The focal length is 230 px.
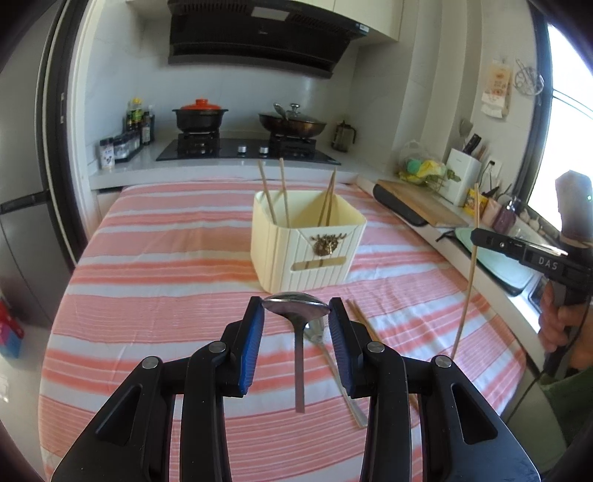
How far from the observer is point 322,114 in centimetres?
123.3

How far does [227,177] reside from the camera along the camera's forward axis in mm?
714

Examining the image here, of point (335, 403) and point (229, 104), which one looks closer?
point (335, 403)

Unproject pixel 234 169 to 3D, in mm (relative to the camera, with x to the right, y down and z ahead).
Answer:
(-199, -251, 712)

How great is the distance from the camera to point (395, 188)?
74.6cm

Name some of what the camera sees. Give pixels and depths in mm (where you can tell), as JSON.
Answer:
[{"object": "striped table", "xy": [148, 278], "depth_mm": 326}, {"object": "cream utensil holder", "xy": [309, 243], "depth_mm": 317}, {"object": "spoon", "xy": [298, 333]}]

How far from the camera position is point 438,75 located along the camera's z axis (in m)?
0.743

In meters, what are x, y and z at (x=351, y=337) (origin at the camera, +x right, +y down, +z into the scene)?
(0.022, 0.036, 0.082)

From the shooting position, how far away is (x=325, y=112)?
1.232 meters

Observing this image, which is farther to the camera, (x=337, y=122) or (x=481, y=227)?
(x=337, y=122)

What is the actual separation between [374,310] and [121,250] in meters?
0.492

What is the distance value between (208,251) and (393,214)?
24.08 inches

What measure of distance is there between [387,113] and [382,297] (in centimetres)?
97.8

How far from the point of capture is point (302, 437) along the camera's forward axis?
0.184m

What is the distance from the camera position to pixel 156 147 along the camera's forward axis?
0.844 meters

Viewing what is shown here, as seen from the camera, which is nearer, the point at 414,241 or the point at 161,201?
the point at 161,201

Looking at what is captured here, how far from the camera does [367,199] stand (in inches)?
31.55

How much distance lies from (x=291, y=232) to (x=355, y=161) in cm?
96.1
